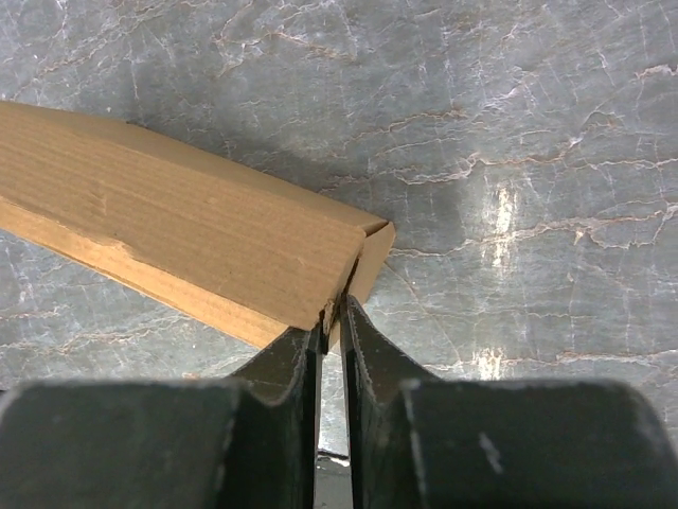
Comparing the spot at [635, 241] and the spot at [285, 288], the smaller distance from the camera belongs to the spot at [285, 288].
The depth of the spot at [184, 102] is 9.7 inches.
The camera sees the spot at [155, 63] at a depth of 9.7 inches.
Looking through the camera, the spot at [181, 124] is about 9.8 inches away.
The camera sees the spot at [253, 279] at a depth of 5.7 inches.
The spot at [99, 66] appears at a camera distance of 10.1 inches.
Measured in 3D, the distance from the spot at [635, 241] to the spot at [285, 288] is 6.8 inches.
